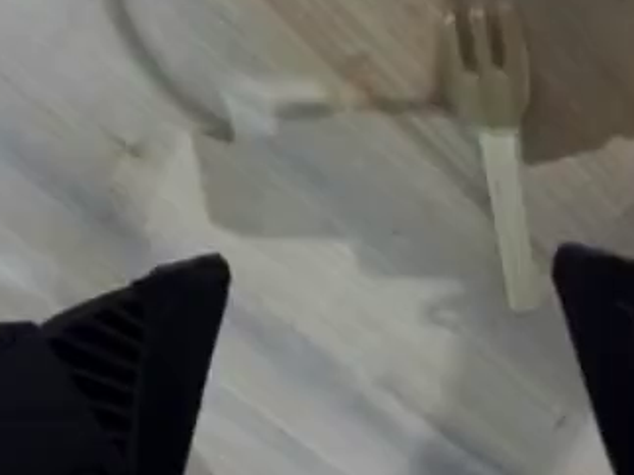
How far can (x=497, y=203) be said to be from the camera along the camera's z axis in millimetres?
234

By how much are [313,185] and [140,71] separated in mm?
67

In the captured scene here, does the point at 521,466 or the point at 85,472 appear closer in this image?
the point at 85,472

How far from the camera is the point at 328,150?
9.38 inches

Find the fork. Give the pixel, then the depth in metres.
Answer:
[495, 161], 0.225 metres

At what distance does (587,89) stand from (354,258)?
102 millimetres

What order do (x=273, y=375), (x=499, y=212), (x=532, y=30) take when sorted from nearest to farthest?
(x=532, y=30)
(x=499, y=212)
(x=273, y=375)

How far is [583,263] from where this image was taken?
16.6 centimetres

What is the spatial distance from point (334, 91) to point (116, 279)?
125 millimetres

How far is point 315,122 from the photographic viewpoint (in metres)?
0.23

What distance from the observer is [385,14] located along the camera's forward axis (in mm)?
207

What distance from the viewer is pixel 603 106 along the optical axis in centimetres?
21.0

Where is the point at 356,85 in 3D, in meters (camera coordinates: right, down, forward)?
(0.012, -0.048, 0.222)

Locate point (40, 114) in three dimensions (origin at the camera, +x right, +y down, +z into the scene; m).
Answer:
(-0.093, -0.042, 0.252)

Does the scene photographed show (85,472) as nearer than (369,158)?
Yes

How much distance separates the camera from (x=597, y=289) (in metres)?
0.16

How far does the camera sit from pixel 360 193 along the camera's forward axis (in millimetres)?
247

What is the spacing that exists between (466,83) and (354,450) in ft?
0.62
